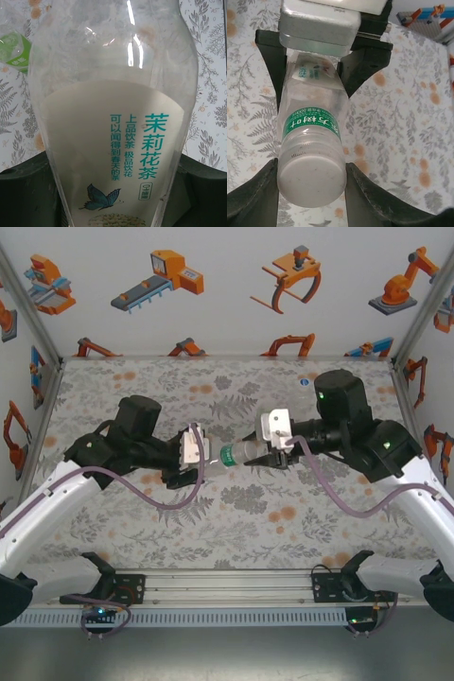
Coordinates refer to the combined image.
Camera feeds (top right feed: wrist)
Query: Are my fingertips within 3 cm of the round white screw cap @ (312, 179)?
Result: yes
